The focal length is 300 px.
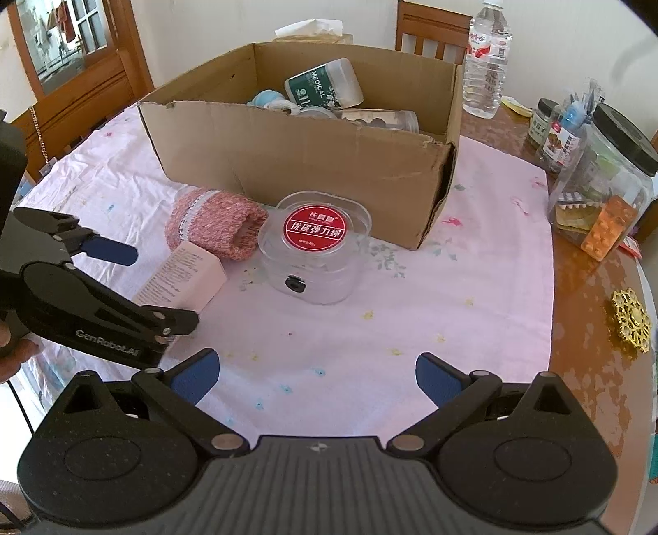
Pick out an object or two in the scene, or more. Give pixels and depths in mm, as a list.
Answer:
- cloth-covered worktop (370, 329): 209 mm
- medical bottle (325, 84): 314 mm

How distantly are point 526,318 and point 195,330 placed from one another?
259 mm

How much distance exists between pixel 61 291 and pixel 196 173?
0.207m

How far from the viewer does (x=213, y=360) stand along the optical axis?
120 millimetres

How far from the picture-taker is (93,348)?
113 mm

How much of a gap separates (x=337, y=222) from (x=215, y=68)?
0.921 feet

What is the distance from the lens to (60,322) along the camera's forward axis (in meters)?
0.099

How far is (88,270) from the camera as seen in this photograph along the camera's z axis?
0.249 m

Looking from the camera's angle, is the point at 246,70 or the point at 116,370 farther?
the point at 246,70

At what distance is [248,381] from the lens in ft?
0.626

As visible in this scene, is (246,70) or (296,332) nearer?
(296,332)

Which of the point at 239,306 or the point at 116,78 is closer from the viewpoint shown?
the point at 239,306

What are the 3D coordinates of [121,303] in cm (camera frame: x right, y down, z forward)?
(-10.8, 1.1, 14.3)

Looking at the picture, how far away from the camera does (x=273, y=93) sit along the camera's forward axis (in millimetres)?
342

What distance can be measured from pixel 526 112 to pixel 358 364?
1.894 ft

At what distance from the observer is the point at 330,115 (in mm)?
266

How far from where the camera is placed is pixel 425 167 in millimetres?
175

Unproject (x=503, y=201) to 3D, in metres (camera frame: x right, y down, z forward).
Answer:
(0.201, -0.087, 0.281)
